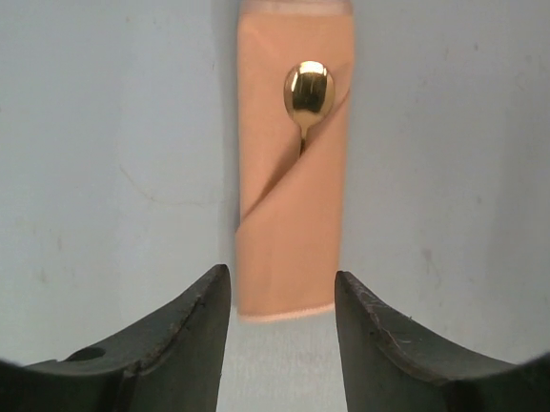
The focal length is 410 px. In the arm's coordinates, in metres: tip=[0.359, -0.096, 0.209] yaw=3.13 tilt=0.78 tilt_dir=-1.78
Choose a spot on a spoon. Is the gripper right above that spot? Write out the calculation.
Spoon: at (310, 91)
Spot straight below the gripper: (238, 225)
Gap right in the picture ≈ 0.058 m
Gap up in the picture ≈ 0.105 m
Picture right, in the arm's axes = (cos(yaw), sin(yaw)) = (cos(3.13), sin(3.13)) = (-1.000, 0.012)
Picture up, in the arm's axes = (-sin(yaw), cos(yaw)) = (-0.012, -1.000)
Move = gap right · picture right + gap up · picture up = 0.058 · (-1.000, 0.012) + 0.105 · (-0.012, -1.000) = (-0.059, -0.104) m
Goal = tip + move = (0.359, -0.096) + (-0.059, -0.104) = (0.300, -0.200) m
Length of the move = √((-0.059)² + (-0.104)²) = 0.120 m
Lined up (within 0.02 m)? 0.120 ≥ 0.02, so no
